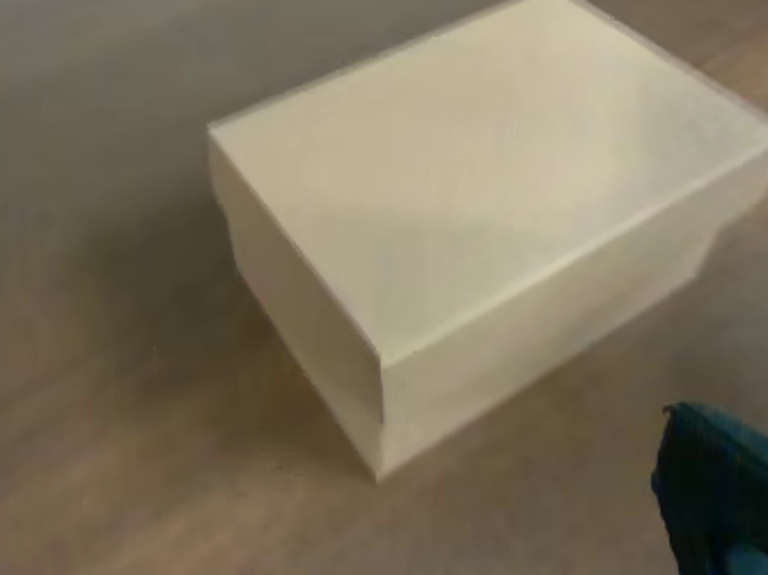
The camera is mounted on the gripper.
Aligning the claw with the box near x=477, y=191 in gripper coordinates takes 67 mm to the right and 58 mm down.
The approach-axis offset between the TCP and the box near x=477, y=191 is 184 mm.
